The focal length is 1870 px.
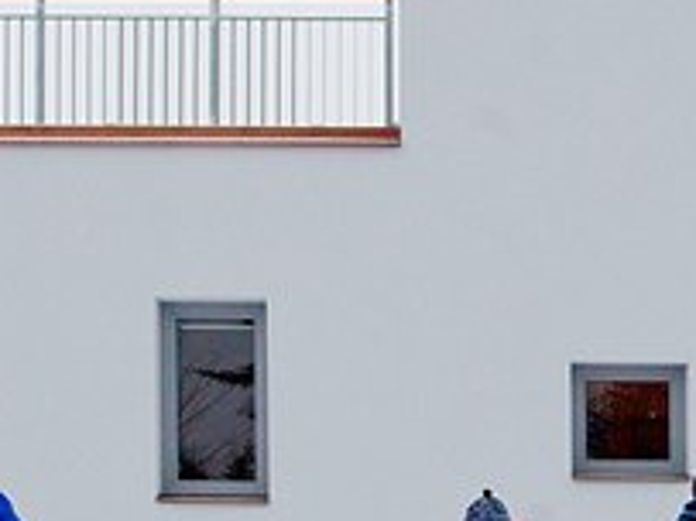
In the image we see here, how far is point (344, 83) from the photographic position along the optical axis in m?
13.8

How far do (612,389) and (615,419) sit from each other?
0.73 feet

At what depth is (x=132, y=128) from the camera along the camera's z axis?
528 inches

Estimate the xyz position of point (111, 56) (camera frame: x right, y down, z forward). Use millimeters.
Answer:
(-1723, -1496, 13835)

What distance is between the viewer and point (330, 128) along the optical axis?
1336 cm

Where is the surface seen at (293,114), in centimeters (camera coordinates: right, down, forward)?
(-40, -107, 1375)

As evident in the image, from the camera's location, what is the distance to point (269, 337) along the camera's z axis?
43.4 ft

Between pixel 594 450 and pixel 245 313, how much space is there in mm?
2683

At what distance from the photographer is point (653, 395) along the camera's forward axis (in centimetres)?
1335

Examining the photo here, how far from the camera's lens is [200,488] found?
44.0ft

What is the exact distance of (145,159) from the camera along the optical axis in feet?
43.9

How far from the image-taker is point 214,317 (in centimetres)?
1348

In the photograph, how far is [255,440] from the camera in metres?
13.4

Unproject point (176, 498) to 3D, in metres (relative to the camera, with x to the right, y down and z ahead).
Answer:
(-1.19, 1.66, 13.25)
